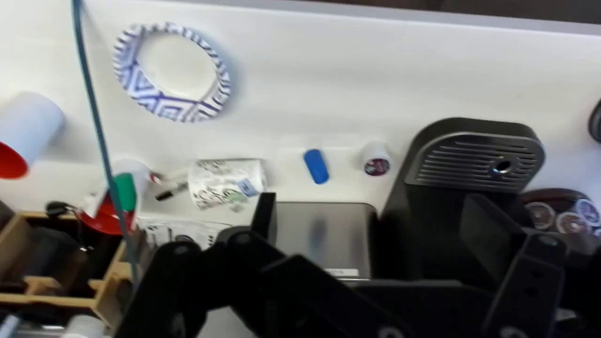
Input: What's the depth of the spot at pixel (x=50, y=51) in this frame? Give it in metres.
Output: 0.476
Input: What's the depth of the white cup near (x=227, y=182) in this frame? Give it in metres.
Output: 0.560
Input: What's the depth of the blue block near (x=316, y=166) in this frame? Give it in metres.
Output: 0.574
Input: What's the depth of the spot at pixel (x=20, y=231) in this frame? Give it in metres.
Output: 0.742
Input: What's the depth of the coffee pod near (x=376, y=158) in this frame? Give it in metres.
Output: 0.531
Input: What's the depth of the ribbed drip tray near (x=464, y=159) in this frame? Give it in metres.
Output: 0.529
